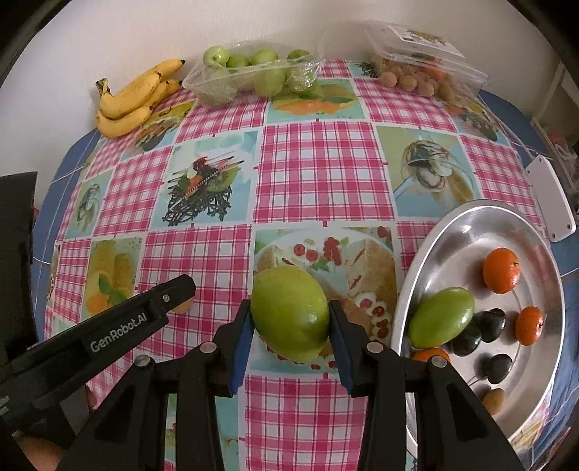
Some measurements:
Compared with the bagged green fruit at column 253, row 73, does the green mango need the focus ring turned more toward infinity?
No
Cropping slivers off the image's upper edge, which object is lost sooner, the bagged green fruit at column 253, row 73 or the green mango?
The bagged green fruit
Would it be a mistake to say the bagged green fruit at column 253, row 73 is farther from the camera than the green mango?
No
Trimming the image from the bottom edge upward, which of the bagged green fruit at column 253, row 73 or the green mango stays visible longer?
The bagged green fruit
